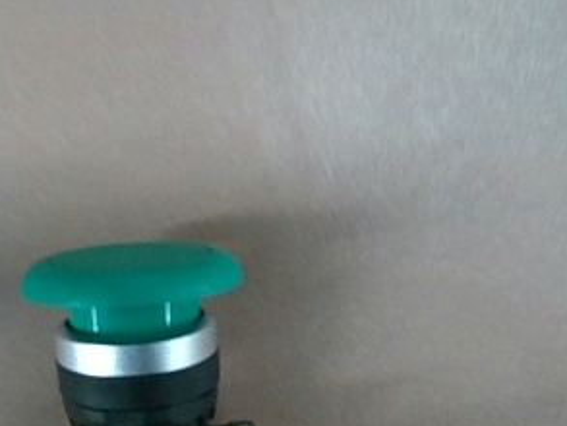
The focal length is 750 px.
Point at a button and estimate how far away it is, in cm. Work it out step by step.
Position in the image: (134, 293)
Endpoints: (22, 295), (240, 281)
Span in pixels = sqrt((240 - 22)^2 + (295 - 281)^2) = 218 px
Real span: about 3.8 cm
Depth = focal length * real span / span in pixels = 750 * 3.8 / 218 = 13.1 cm
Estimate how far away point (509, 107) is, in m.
0.146
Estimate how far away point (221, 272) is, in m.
0.130
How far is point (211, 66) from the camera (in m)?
0.149
